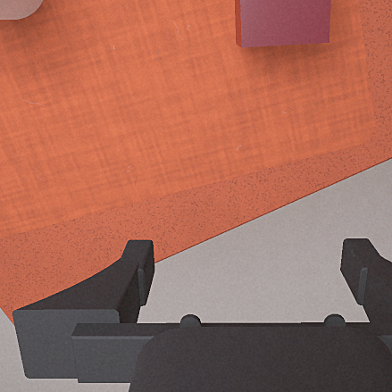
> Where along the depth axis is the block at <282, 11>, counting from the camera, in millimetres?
Estimated at 236 millimetres.
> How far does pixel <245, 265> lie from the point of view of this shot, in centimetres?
I'd say 113.3 centimetres.
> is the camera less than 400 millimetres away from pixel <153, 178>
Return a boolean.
true
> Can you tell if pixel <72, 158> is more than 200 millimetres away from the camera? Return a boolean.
true
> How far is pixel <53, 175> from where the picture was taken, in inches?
12.8 inches, roughly.
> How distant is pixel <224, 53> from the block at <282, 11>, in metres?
0.062 metres or so.
